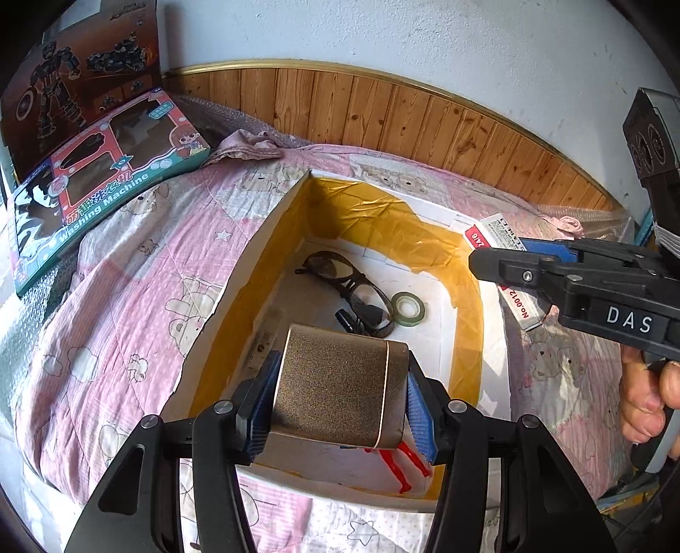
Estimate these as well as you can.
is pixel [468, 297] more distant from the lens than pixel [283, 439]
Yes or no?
yes
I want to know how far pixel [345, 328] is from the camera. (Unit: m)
Around 0.302 m.
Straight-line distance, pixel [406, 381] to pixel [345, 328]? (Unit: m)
0.204 m
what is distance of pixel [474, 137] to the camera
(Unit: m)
Roughly 0.532 m from the viewpoint.
